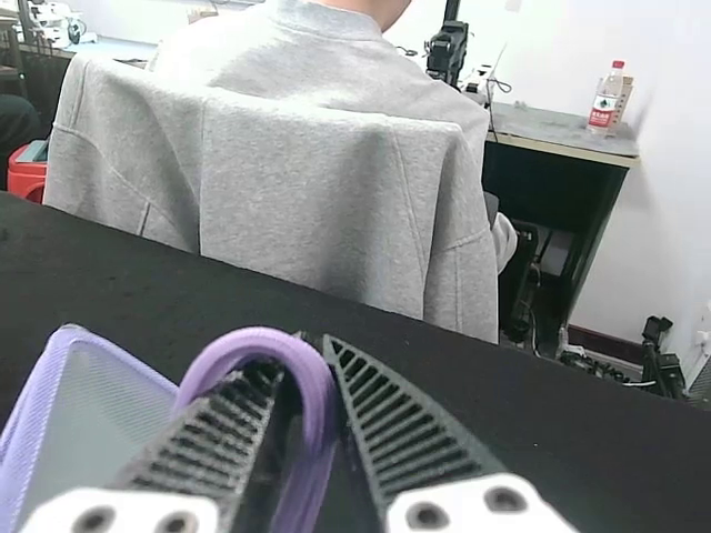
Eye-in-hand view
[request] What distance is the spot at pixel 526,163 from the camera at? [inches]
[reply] 59.2 in
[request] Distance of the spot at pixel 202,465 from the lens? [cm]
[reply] 8.9 cm
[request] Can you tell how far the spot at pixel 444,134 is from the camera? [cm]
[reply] 48.1 cm
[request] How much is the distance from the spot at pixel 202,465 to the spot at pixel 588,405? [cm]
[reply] 36.3 cm
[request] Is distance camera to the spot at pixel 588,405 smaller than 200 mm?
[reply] nope
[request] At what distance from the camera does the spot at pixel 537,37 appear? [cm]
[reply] 155.9 cm
